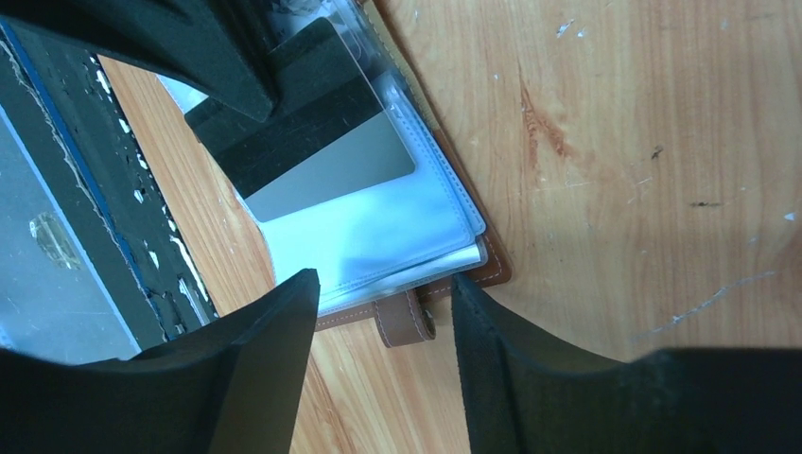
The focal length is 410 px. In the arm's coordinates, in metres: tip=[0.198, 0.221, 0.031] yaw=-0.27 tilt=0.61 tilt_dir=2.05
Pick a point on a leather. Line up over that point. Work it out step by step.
Leather: at (399, 314)
Where the gripper would land: (381, 278)
Error right in the image ≈ 0.005 m
Error up in the image ≈ -0.016 m
Image right, in the arm's axes = (cos(yaw), sin(yaw)) = (cos(-0.27), sin(-0.27)) = (0.964, -0.267)
Image up, in the arm's axes = (-sin(yaw), cos(yaw)) = (0.267, 0.964)
Move = error right * image right + error up * image up = 0.005 * (0.964, -0.267) + (-0.016) * (0.267, 0.964) = (0.001, -0.017) m
New position = tip + move = (0.198, 0.221) + (0.001, -0.017) = (0.199, 0.204) m
Length of the move = sqrt(0.001^2 + (-0.017)^2) = 0.017 m
Lined up before the move (within 0.02 m)? 0.017 < 0.02, so yes
